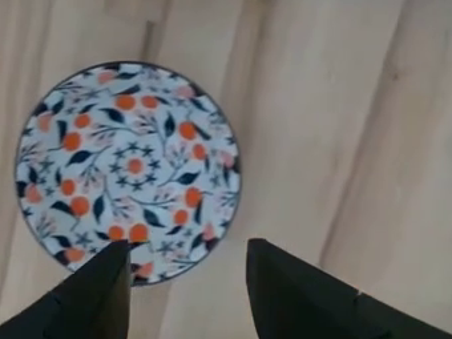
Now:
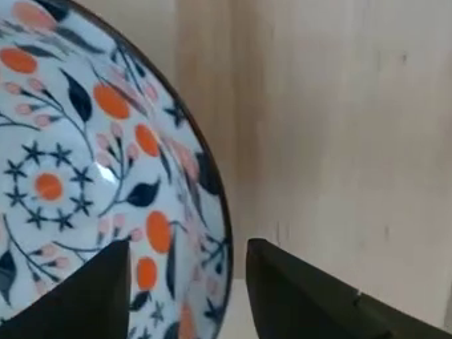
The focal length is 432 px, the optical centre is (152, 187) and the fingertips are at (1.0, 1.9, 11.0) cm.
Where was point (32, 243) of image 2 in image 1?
[116, 194]
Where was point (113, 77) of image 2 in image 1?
[200, 121]
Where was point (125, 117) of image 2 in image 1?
[191, 139]
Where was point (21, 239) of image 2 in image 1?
[111, 191]
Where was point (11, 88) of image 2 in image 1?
[136, 112]
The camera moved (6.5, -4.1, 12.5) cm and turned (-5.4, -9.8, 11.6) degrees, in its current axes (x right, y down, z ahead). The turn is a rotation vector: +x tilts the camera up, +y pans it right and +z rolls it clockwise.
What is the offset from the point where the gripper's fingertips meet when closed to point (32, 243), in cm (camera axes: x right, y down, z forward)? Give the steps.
Match in image 1: (116, 194)
Lens distortion: small
With the camera's turn undone = (116, 194) rotated by (5.4, 9.8, -11.6) degrees = (188, 153)
Parallax in x = 188 - 32 = 156 px
Pixels from centre = 188 - 152 = 36 px
Depth = (focal length * move right - pixels from centre * move ahead) / parallax = (432 * 6.5 - 36 * 12.5) / 156 = (2808 - 450) / 156 = 2358 / 156 = 15.1 cm
Right of the camera = (x - centre x) * depth / focal length = (32 - 152) * 15.1 / 432 = -4.2 cm
Down from the camera = (y - centre y) * depth / focal length = (243 - 187) * 15.1 / 432 = 2.0 cm
Offset = (right, down, depth) - fingertips = (-4.2, 2.0, 15.1) - (1.0, 1.9, 11.0) = (-5.2, 0.1, 4.1) cm
Between the fingers? no
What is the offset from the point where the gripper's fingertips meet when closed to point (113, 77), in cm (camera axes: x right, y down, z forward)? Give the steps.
Match in image 1: (200, 121)
Lens distortion: small
With the camera's turn undone = (200, 121) rotated by (5.4, 9.8, -11.6) degrees = (259, 59)
Parallax in x = 259 - 113 = 146 px
Pixels from centre = 259 - 152 = 107 px
Depth = (focal length * move right - pixels from centre * move ahead) / parallax = (432 * 6.5 - 107 * 12.5) / 146 = (2808 - 1337.5) / 146 = 1470.5 / 146 = 10.1 cm
Right of the camera = (x - centre x) * depth / focal length = (113 - 152) * 10.1 / 432 = -0.9 cm
Down from the camera = (y - centre y) * depth / focal length = (77 - 187) * 10.1 / 432 = -2.6 cm
Offset = (right, down, depth) - fingertips = (-0.9, -2.6, 10.1) - (1.0, 1.9, 11.0) = (-1.9, -4.5, -0.9) cm
Between the fingers? no
